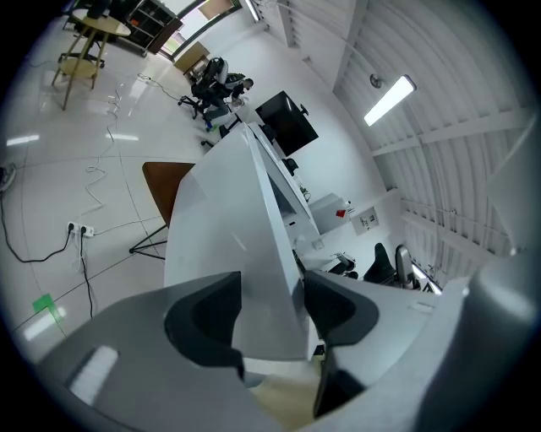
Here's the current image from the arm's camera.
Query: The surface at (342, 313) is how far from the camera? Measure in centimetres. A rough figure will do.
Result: About 5 centimetres from the camera.
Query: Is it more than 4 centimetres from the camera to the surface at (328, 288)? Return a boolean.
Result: True
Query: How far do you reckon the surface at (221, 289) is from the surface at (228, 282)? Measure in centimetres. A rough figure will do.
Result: My estimate is 1 centimetre.
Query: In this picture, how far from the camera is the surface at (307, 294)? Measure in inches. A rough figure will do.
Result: That's 3 inches.
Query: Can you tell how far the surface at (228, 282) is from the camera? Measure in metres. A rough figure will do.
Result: That's 0.07 metres.
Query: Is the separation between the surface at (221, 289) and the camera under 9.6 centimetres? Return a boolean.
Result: True
